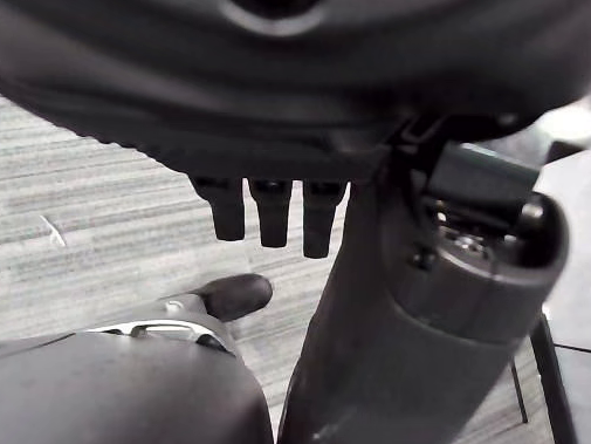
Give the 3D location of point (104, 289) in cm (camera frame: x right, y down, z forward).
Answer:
(-30.6, 11.1, 58.0)

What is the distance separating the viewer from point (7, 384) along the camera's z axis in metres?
0.085

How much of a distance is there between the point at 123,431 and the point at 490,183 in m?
0.097

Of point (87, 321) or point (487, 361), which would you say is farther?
point (87, 321)

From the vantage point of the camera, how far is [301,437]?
10.0cm

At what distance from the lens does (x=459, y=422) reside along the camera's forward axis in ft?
0.264

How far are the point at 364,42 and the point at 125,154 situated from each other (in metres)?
0.656

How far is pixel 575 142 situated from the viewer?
0.194 feet

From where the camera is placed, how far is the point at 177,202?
62.8 centimetres

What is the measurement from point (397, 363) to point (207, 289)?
0.552 meters

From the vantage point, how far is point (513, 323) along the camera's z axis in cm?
6.1

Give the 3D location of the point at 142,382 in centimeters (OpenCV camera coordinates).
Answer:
(-6.8, 7.1, 15.4)

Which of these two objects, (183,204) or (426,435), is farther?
(183,204)

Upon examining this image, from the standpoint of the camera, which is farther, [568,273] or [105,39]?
[568,273]

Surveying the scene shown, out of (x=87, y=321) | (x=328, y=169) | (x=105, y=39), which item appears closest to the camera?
(x=105, y=39)

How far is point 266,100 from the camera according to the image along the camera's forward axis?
5.6 cm

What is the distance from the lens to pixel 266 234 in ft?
0.512

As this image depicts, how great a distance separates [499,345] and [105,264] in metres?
0.629

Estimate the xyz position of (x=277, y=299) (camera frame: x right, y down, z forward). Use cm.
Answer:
(-3.2, 14.0, 62.9)

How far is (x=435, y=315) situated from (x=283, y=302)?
0.584 meters

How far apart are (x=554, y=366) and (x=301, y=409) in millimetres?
857

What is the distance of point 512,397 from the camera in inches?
26.59

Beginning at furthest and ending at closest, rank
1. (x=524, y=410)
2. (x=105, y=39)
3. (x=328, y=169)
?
(x=524, y=410), (x=328, y=169), (x=105, y=39)
